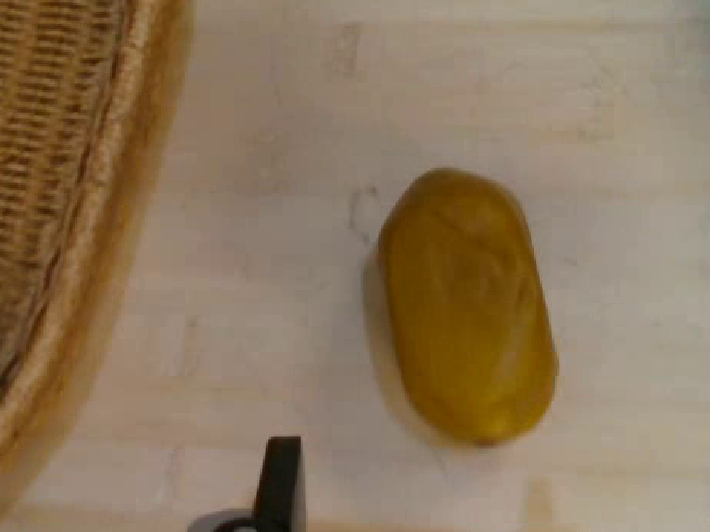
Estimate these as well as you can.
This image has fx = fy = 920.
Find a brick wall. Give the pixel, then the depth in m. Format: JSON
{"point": null, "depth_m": null}

how far away is the yellow-brown potato seen at 465,303 from pixel 374,411
I need it in m. Format: JSON
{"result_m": 0.061}

For this image, determine the depth of pixel 98,9. I need it in m. Format: JSON
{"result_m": 0.376}

